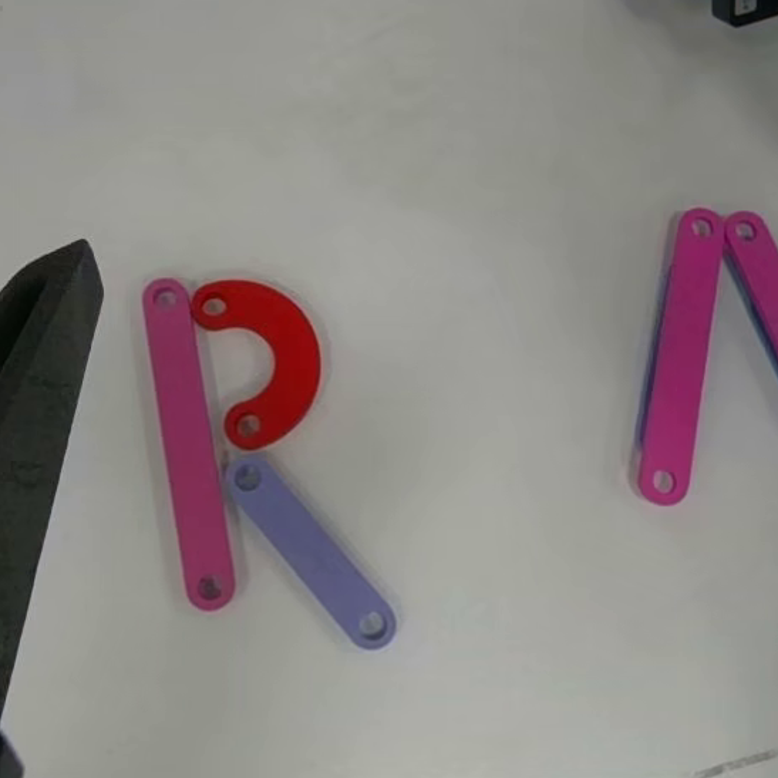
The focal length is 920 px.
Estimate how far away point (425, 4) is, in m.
0.44
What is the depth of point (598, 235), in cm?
40.9
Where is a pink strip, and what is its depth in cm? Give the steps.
Position in the image: (182, 407)
Endpoints: (164, 279), (213, 609)
Apparent span = sqrt((213 - 164)^2 + (609 - 279)^2) = 334 px
Real span ≈ 13.1 cm
Distance from the camera = focal length * real span / apparent span = 920 * 13.1 / 334 = 36.1 cm
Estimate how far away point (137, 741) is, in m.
0.32
